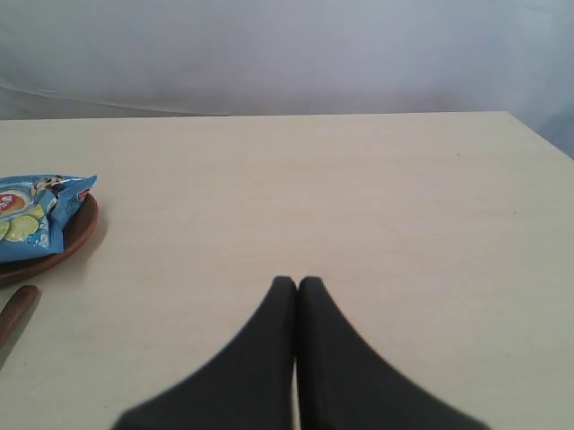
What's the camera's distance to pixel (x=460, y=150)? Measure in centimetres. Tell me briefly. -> About 60.2 cm.
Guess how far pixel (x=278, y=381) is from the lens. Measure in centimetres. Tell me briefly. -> Roughly 6.7 cm.
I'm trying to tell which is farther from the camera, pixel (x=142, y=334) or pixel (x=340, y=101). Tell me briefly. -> Pixel (x=340, y=101) lies farther out.
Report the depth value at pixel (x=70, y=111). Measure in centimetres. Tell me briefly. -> Its depth is about 94.7 cm.
